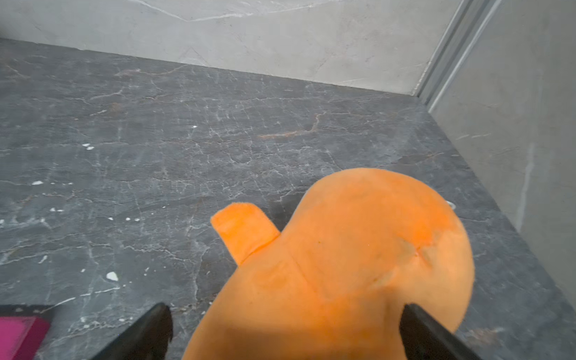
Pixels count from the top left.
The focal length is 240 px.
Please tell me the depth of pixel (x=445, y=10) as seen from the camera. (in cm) About 40.9 cm
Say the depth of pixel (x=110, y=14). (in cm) About 38.1 cm
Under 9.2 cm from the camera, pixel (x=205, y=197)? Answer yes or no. No
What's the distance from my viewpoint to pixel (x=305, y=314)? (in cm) About 10.6 cm
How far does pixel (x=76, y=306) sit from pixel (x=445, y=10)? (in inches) About 23.8 in
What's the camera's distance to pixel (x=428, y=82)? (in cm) About 42.4 cm
